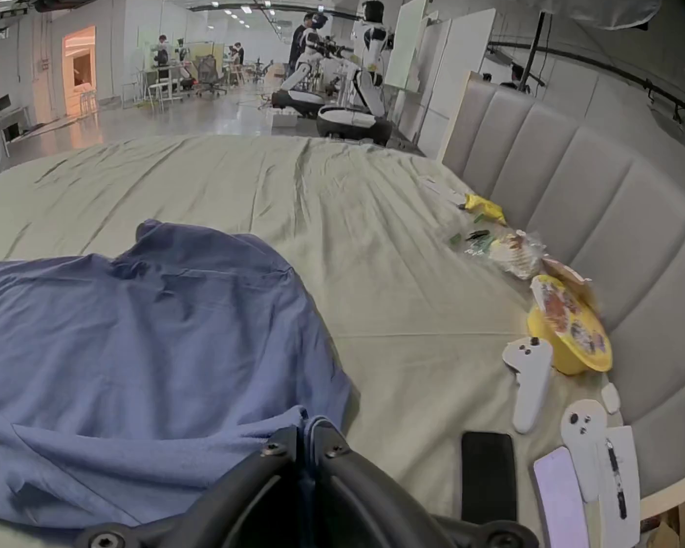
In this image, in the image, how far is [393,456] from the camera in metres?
0.198

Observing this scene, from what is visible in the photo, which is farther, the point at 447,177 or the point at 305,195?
the point at 447,177

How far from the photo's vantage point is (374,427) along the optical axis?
0.215m

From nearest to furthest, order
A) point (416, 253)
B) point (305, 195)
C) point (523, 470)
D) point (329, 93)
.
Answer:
point (523, 470) < point (416, 253) < point (305, 195) < point (329, 93)

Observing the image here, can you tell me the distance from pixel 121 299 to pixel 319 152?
63.8cm

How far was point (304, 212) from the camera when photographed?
457 mm

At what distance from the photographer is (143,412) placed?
171 millimetres

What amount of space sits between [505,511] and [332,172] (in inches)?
26.36

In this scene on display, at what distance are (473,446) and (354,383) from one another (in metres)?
0.135

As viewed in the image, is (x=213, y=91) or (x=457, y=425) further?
(x=213, y=91)

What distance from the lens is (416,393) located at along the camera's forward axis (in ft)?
0.826

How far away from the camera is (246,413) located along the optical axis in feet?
0.636

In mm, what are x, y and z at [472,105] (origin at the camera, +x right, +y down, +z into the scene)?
(432, -553, 750)

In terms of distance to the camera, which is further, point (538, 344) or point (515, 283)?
point (515, 283)

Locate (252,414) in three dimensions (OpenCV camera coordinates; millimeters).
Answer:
(-70, 112, 193)

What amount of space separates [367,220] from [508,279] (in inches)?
10.90

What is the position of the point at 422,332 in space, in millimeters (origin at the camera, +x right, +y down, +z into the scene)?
(95, 66, 314)

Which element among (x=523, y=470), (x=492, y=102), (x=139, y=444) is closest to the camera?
(x=139, y=444)

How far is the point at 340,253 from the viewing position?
0.391 metres

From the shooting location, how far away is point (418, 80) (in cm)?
289.6

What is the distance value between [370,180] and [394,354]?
46.6cm

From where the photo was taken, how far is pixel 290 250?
1.219 ft

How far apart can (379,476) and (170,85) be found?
5.791 metres
